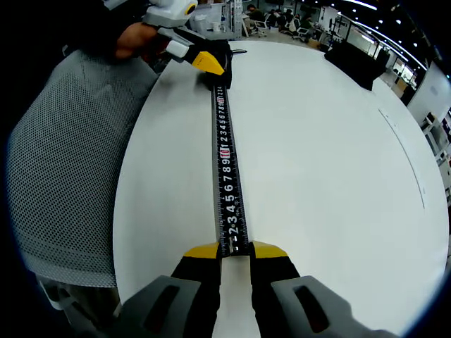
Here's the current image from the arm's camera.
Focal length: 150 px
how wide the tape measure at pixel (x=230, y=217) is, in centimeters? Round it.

2 cm.

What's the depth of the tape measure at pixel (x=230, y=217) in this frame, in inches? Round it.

5 in.

